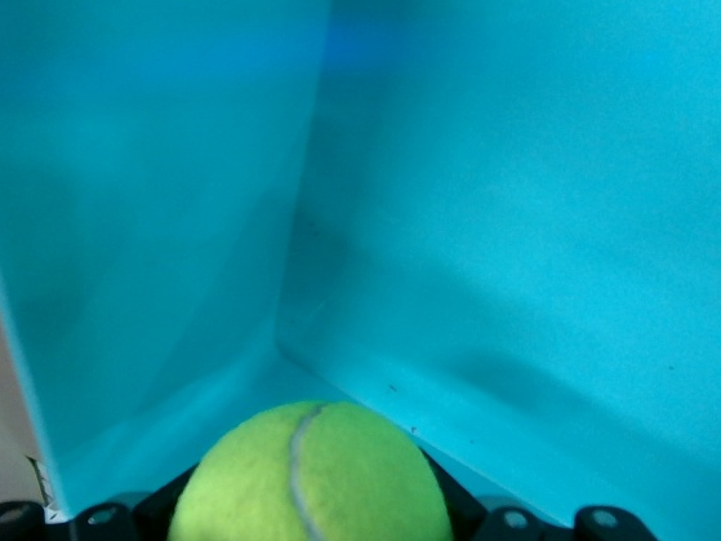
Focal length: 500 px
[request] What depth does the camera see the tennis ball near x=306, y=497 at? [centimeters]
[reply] around 9.6 cm
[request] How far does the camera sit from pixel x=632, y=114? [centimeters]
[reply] around 12.5 cm
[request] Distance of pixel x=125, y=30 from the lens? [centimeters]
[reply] around 9.8 cm
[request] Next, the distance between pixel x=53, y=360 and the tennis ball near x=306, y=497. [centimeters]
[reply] around 7.6 cm
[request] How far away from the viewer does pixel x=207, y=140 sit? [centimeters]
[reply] around 13.3 cm
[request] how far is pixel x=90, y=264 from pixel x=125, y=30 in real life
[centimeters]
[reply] around 5.4 cm
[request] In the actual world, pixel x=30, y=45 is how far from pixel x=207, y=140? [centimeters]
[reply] around 5.0 cm
